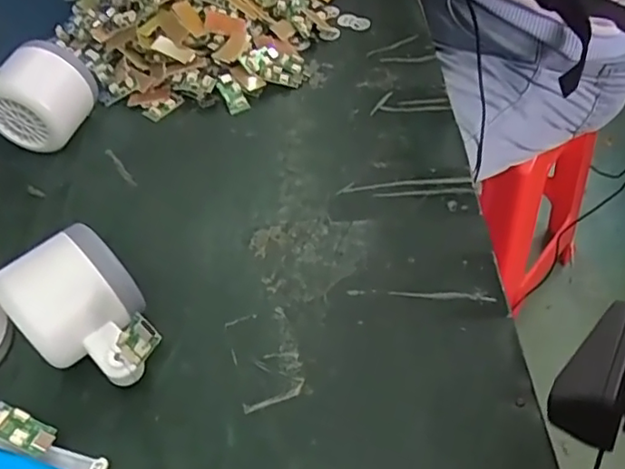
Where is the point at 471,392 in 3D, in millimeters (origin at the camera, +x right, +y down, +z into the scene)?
(80, 80, 299)

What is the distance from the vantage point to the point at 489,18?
27.11 inches

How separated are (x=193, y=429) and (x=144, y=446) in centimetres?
2.4

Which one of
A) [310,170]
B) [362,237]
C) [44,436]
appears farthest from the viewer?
[310,170]

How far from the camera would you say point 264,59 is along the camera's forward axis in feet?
1.545

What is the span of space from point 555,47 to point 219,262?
0.508m

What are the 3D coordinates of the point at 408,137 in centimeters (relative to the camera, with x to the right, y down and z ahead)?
(6.7, -6.7, 41.9)

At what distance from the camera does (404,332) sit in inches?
12.84

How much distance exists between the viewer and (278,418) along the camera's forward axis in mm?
303

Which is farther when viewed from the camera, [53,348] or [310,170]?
[310,170]

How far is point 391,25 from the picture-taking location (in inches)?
19.88

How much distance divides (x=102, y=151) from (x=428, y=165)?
22.9cm

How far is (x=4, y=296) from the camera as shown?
29.3 centimetres

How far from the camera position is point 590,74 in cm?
69.5

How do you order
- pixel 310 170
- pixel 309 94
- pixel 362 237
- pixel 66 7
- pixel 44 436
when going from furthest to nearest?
pixel 66 7
pixel 309 94
pixel 310 170
pixel 362 237
pixel 44 436

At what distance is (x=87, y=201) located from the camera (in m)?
0.408

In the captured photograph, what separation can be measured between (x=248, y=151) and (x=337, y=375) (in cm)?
18.6

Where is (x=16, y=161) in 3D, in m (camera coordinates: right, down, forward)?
(-0.205, -0.050, 0.435)

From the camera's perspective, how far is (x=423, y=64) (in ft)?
1.532

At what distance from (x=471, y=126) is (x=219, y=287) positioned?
424 millimetres

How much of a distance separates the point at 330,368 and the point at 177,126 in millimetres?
229

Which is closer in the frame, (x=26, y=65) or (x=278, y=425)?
(x=278, y=425)

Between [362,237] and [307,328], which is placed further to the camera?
[362,237]
